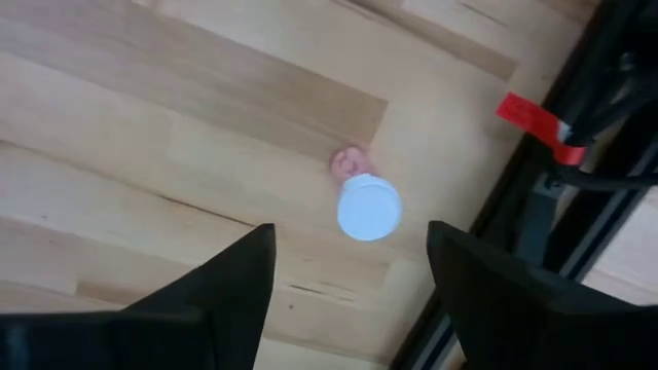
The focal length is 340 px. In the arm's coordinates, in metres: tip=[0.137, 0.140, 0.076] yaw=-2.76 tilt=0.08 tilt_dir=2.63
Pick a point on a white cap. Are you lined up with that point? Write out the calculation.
White cap: at (368, 201)
Spot straight below the gripper: (349, 199)
Gap right in the picture ≈ 0.008 m
Gap up in the picture ≈ -0.001 m
Picture right, in the arm's axes = (cos(yaw), sin(yaw)) = (cos(-2.76), sin(-2.76)) = (-0.928, -0.372)
Picture up, in the arm's axes = (-sin(yaw), cos(yaw)) = (0.372, -0.928)
Move = gap right · picture right + gap up · picture up = 0.008 · (-0.928, -0.372) + (-0.001) · (0.372, -0.928) = (-0.008, -0.002) m
Target = tip + move = (0.137, 0.140) + (-0.008, -0.002) = (0.129, 0.138) m
Length of the move = √((-0.008)² + (-0.002)²) = 0.008 m
Lined up (within 0.02 m)? 0.008 < 0.02, so yes
